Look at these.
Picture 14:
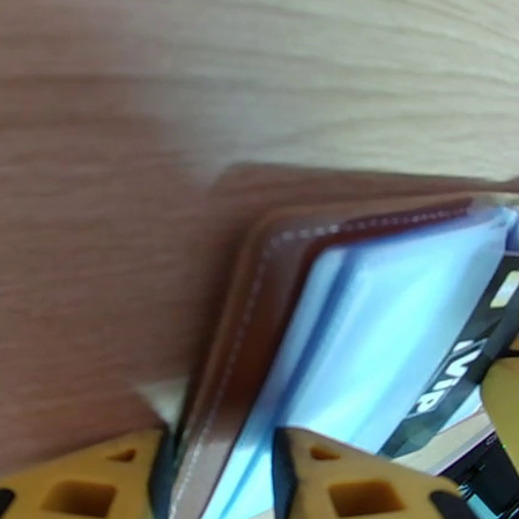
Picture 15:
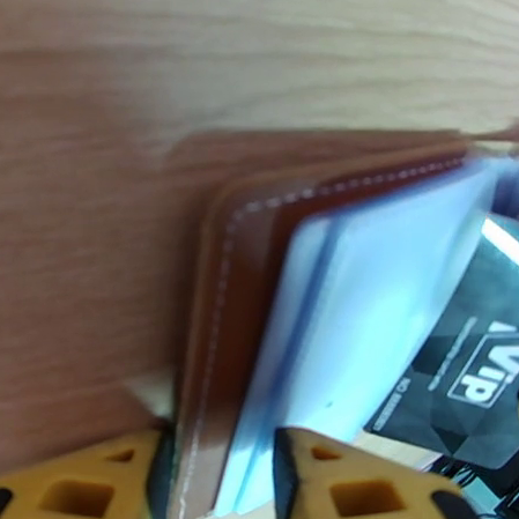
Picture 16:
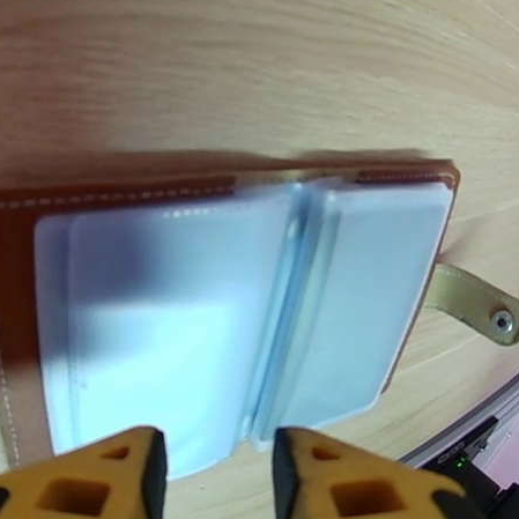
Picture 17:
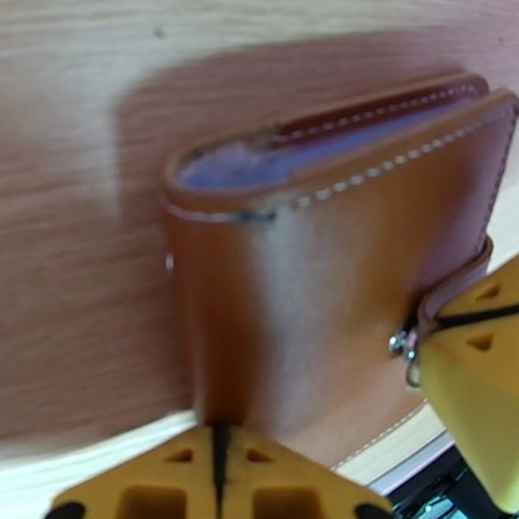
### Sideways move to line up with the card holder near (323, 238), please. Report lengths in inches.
right by 0.6

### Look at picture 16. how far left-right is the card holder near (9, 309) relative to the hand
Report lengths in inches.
left by 1.7

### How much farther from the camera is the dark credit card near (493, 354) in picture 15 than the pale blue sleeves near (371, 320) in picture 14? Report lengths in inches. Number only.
1.0

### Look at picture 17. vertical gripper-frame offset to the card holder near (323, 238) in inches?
up by 1.9

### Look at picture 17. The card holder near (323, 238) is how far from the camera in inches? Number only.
2.8

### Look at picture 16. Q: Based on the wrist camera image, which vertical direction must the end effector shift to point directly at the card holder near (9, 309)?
up

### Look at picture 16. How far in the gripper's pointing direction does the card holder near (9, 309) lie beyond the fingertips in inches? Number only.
0.6

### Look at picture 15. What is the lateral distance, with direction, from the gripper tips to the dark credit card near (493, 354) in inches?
right by 2.9

